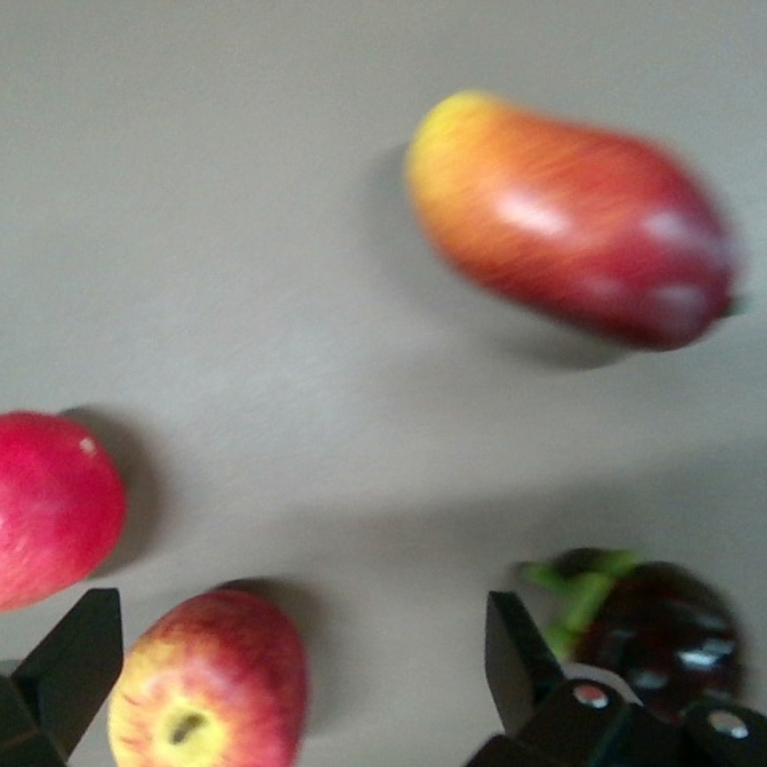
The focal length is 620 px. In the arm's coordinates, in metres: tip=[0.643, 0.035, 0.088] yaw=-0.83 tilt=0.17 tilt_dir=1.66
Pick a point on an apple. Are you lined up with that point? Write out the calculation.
Apple: at (211, 679)
Going straight down, the gripper lands at: (349, 542)
Offset right in the image ≈ -0.037 m
Offset up in the image ≈ -0.032 m
Image right, in the arm's axes = (cos(yaw), sin(yaw)) = (cos(-0.83), sin(-0.83)) = (0.675, -0.738)
Image up, in the arm's axes = (-sin(yaw), cos(yaw)) = (0.738, 0.675)
Move = offset right · image right + offset up · image up = -0.037 · (0.675, -0.738) + (-0.032) · (0.738, 0.675) = (-0.049, 0.006) m
Target = tip + move = (0.643, 0.035) + (-0.049, 0.006) = (0.594, 0.041) m
Distance to move = √((-0.049)² + 0.006²) = 0.049 m
Lined up (within 0.02 m)? 0.049 ≥ 0.02, so no
